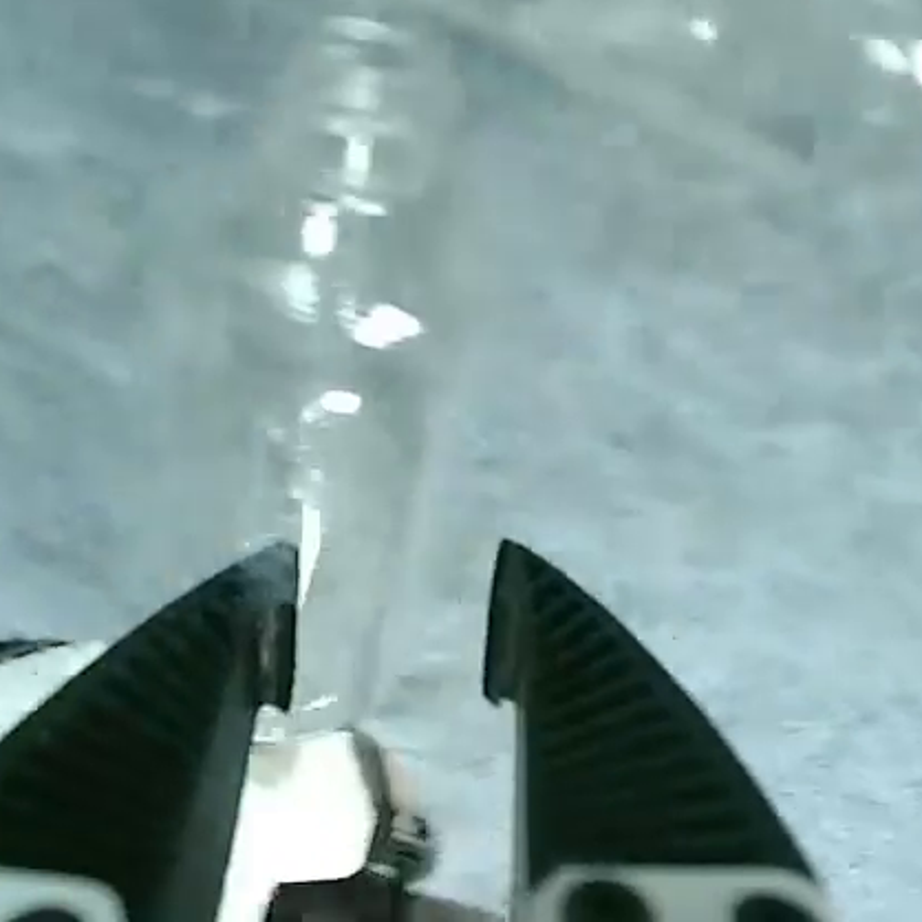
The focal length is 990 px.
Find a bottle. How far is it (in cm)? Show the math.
Position in the image: (338, 309)
Endpoints: (240, 372), (436, 376)
Apparent size = √((436 − 240)² + (376 − 372)²) = 196 px
True size ≈ 3.1 cm
Depth = focal length × true size ÷ apparent size = 990 × 3.1 ÷ 196 = 15.7 cm
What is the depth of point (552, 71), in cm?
11.3
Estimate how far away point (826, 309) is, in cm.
12.7
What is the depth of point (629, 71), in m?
0.11
